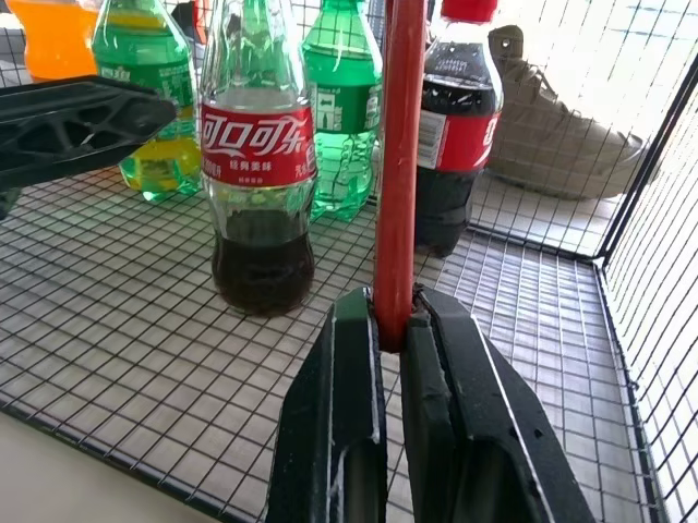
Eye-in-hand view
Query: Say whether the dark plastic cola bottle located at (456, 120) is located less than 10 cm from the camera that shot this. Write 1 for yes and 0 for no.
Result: 0
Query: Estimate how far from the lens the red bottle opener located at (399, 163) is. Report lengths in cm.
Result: 8.2 cm
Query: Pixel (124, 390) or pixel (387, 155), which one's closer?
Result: pixel (387, 155)
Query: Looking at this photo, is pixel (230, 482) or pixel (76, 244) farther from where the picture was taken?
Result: pixel (76, 244)
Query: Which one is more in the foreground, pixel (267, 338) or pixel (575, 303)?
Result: pixel (267, 338)
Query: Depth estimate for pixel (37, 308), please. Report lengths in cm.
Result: 22.7 cm
